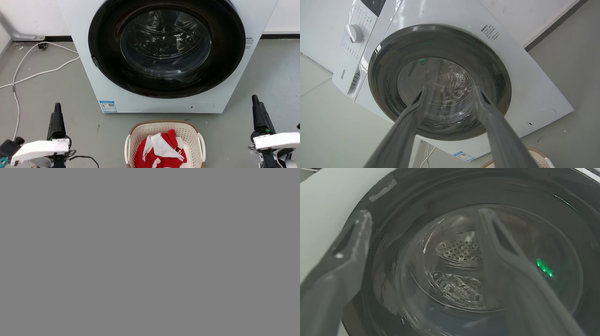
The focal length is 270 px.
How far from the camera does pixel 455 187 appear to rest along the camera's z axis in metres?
0.358

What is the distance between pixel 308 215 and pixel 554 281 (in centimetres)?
43.0

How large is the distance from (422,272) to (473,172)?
0.743ft

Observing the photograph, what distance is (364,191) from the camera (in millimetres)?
397

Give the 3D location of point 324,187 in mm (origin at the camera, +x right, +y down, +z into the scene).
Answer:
(-196, -100, 400)

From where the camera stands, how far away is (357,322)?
1.602ft

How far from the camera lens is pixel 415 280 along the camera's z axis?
50.8 cm

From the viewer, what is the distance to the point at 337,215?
424mm

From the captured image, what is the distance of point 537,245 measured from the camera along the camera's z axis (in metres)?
0.464

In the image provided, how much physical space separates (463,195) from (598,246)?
0.210 meters

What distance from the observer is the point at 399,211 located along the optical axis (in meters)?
0.369

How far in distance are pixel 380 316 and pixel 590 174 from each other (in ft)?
1.310

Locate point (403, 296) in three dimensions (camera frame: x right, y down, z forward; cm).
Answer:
(-8.4, 7.7, 50.2)

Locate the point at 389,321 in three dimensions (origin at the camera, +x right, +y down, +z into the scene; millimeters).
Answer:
(-109, 121, 506)

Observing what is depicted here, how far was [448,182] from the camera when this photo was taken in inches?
13.90

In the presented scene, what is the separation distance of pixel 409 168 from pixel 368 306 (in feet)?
0.830

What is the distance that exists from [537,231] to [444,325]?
0.844ft

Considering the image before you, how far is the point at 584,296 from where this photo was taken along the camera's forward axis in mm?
469
